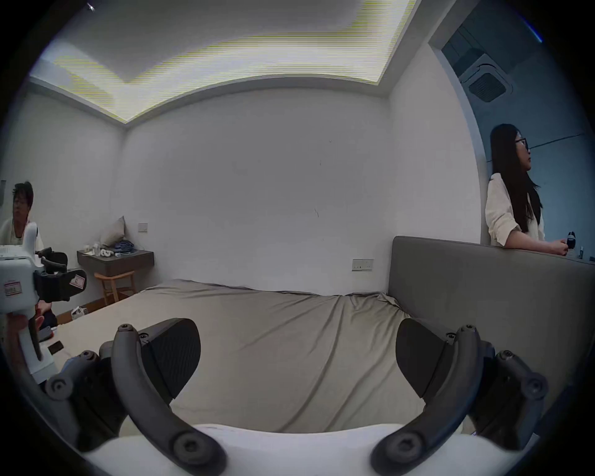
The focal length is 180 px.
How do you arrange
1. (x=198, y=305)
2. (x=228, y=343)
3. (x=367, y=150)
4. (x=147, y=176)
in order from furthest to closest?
1. (x=147, y=176)
2. (x=367, y=150)
3. (x=198, y=305)
4. (x=228, y=343)

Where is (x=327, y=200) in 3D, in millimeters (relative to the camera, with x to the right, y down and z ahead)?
(233, -294, 1329)

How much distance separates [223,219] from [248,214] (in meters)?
0.226

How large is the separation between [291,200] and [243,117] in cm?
91.8

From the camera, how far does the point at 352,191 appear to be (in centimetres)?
131.5

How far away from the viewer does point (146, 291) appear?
1016mm

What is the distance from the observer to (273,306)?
3.638 ft

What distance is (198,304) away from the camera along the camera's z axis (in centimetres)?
101.1

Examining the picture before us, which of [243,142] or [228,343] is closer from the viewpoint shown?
[228,343]

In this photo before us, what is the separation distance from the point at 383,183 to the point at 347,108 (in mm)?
753

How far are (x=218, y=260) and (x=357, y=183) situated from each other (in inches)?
51.51

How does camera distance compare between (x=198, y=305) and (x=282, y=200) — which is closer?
(x=198, y=305)

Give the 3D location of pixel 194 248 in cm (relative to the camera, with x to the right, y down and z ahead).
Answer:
(-92.2, 8.6, 140.1)

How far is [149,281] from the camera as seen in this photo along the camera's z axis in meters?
1.445

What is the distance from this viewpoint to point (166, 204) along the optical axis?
1388 mm

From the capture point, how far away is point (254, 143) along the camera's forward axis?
4.330 ft

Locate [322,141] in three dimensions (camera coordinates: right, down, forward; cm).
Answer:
(20.4, -79.4, 129.7)

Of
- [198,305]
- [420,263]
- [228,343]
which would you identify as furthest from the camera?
[198,305]

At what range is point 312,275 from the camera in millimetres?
1375

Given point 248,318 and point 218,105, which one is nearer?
point 248,318

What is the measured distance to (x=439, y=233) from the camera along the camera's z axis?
31.39 inches

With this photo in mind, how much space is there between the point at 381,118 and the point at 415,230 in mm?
1059

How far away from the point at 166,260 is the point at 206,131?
1.296 meters
